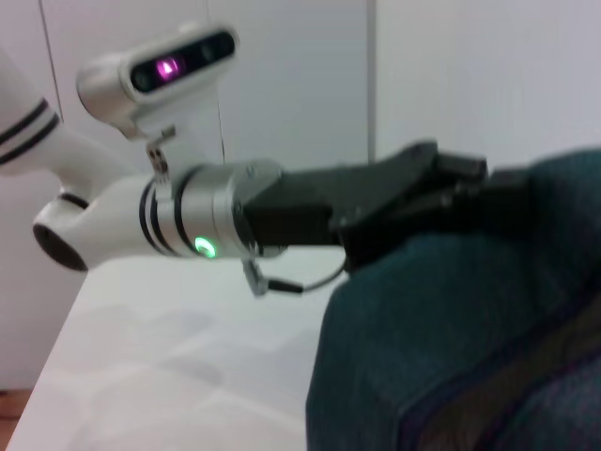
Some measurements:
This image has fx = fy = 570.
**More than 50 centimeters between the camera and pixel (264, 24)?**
yes

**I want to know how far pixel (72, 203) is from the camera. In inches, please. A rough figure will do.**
approximately 17 inches

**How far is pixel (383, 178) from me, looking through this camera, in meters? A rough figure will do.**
approximately 0.27 meters

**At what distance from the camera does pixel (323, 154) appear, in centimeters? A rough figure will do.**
approximately 128 centimeters

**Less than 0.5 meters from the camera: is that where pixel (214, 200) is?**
yes

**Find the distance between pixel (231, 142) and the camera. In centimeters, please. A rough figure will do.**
approximately 126 centimeters

